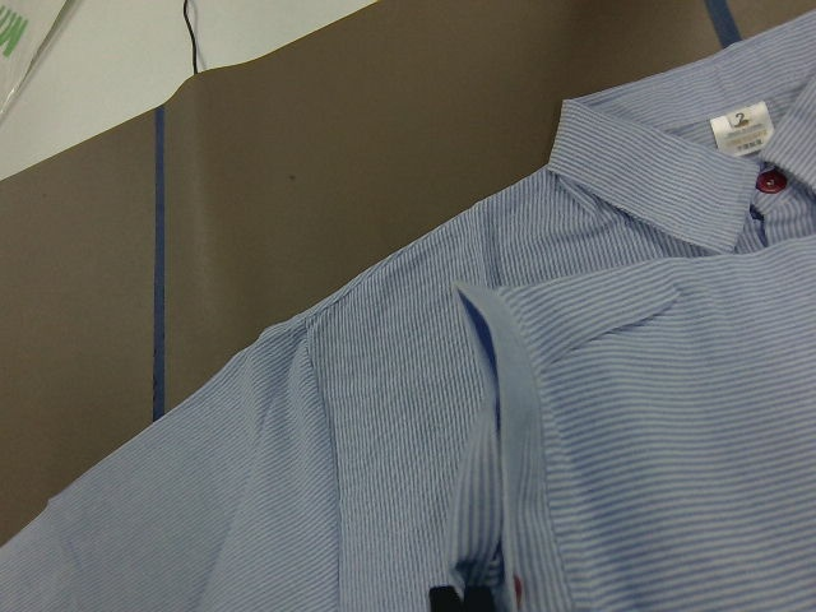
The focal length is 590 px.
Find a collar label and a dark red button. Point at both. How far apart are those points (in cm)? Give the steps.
Collar label: at (743, 130), depth ≈ 29.9 cm
Dark red button: at (772, 181), depth ≈ 28.5 cm
Difference in the image plane ≈ 2.9 cm
Depth difference = 29.9 − 28.5 = 1.4 cm
Total distance = √(difference in the image plane² + depth difference²) = √(2.9² + 1.4²) = 3.2 cm
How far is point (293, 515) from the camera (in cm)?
34.0
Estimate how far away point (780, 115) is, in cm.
29.3
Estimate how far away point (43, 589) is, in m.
0.399
